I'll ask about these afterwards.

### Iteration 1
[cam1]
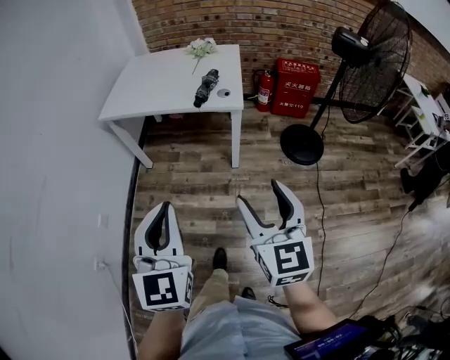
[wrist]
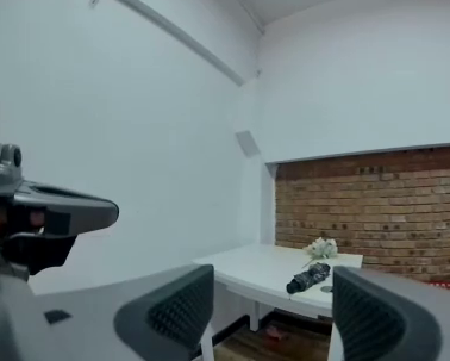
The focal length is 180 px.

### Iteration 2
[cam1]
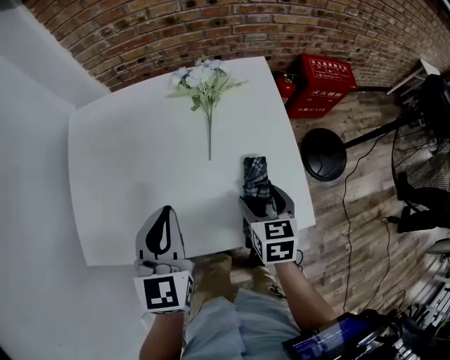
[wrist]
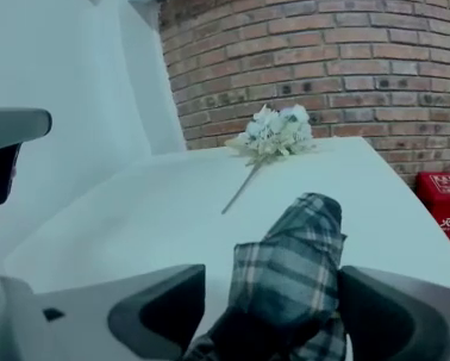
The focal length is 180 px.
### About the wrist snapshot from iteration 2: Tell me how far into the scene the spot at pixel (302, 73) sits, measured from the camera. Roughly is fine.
551 mm.

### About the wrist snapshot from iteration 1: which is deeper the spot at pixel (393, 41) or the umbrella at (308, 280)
The spot at pixel (393, 41) is further away.

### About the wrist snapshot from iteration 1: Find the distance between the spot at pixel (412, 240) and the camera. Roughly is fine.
738 mm, roughly.

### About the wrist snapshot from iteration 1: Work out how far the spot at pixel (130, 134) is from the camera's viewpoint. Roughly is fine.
Close to 902 mm.

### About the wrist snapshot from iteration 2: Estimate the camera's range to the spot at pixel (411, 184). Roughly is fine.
Maybe 527 mm.

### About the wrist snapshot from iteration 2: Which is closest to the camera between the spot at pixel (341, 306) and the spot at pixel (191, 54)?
the spot at pixel (341, 306)

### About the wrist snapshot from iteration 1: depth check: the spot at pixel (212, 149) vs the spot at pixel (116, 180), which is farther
I think the spot at pixel (212, 149).

